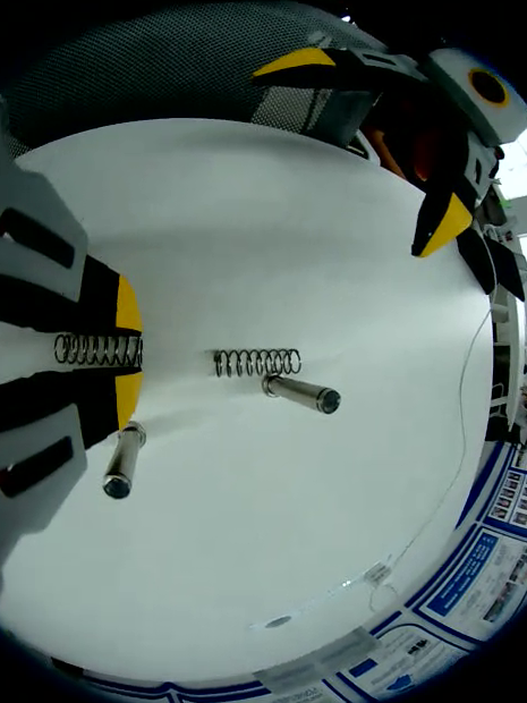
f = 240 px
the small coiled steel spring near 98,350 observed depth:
0.108 m
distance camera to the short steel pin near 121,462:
0.075 m
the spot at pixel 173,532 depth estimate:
0.124 m
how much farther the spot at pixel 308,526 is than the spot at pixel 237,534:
0.026 m
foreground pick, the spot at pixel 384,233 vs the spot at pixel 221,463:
the spot at pixel 221,463
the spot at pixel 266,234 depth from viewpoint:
0.147 m
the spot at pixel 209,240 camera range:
0.132 m
